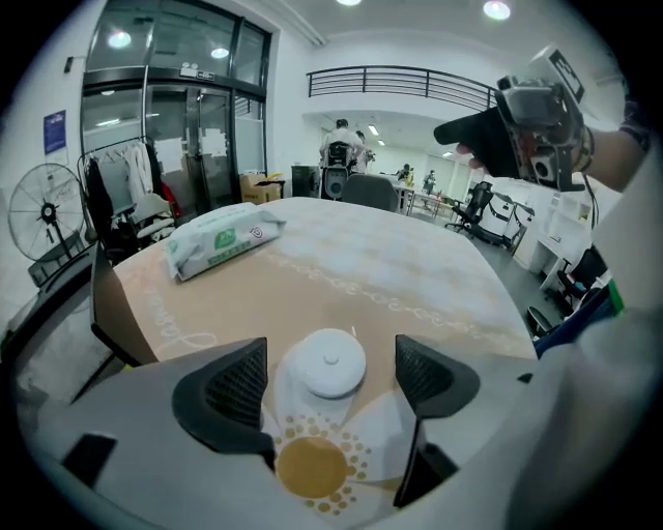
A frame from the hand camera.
Estimate depth: pixel (373,318). -> 15.1 cm
What's the z-distance of pixel (442,254) from the camera? -> 28.4 cm
Let me know the depth of pixel (426,200). -> 372.4 cm
Pixel (357,406) is how far from the camera? -> 8.6 cm
What's the camera depth reading for pixel (275,125)? -> 283.8 cm
Determine the distance from pixel (357,406) to pixel (275,125). -> 452.0 cm
